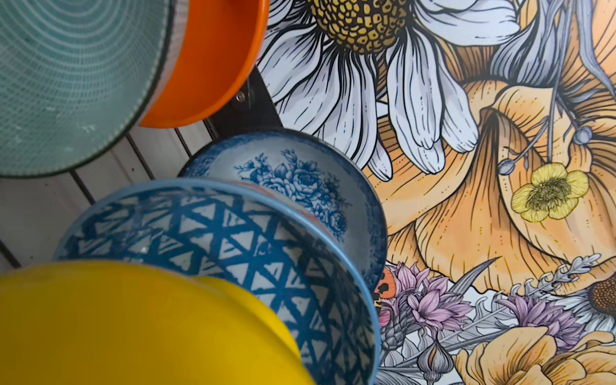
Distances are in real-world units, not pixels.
distance from the point at x=581, y=169 to the point at x=569, y=107 is roughly six centimetres
Of the two, the point at x=14, y=244 and the point at x=308, y=168, the farther is the point at x=308, y=168.
Relative to the point at x=5, y=209, the point at x=245, y=143 is further back by six centimetres.
The picture puts the point at x=569, y=107 at a depth of thirty centimetres.
From the viewpoint of this photo, the point at x=133, y=219 is twelve centimetres away.
